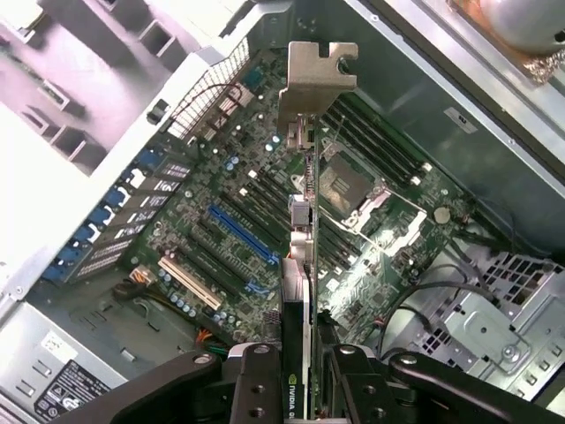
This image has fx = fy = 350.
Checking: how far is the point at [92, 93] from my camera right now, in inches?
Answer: ~16.0 in
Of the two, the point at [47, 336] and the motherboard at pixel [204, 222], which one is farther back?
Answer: The motherboard at pixel [204, 222]
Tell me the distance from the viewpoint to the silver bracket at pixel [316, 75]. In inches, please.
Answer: ~4.5 in
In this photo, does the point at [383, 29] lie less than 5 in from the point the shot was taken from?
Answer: No
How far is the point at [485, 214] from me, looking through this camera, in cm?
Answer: ~42.0 cm
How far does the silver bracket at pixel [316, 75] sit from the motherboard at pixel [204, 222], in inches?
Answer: ~12.2 in
